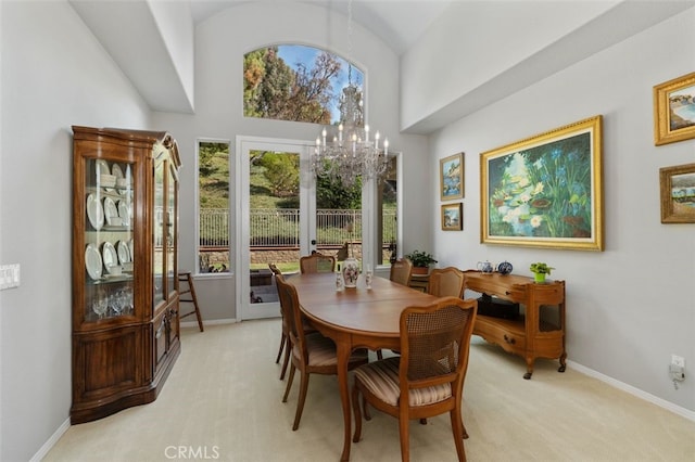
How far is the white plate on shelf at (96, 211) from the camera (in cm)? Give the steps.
Endpoints: (91, 193), (98, 230)
Actual size ≈ 27.5 cm
Apparent size = sqrt((98 - 91)^2 + (230 - 193)^2) = 38 px
Focal length ≈ 320 px
Depth = focal length * actual size / apparent size = 320 * 27.5 / 38 = 231.6 cm
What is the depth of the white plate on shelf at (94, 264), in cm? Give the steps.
Endpoints: (91, 243), (94, 280)
Actual size ≈ 26.5 cm
Apparent size = sqrt((94 - 91)^2 + (280 - 243)^2) = 37 px
Depth = focal length * actual size / apparent size = 320 * 26.5 / 37 = 229.2 cm
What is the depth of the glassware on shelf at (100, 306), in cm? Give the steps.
Endpoints: (100, 292), (99, 319)
Actual size ≈ 19.7 cm
Apparent size = sqrt((100 - 99)^2 + (319 - 292)^2) = 27 px
Depth = focal length * actual size / apparent size = 320 * 19.7 / 27 = 233.5 cm
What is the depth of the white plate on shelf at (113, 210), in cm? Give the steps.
Endpoints: (106, 197), (115, 226)
Actual size ≈ 23.4 cm
Apparent size = sqrt((115 - 106)^2 + (226 - 197)^2) = 30 px
Depth = focal length * actual size / apparent size = 320 * 23.4 / 30 = 249.6 cm
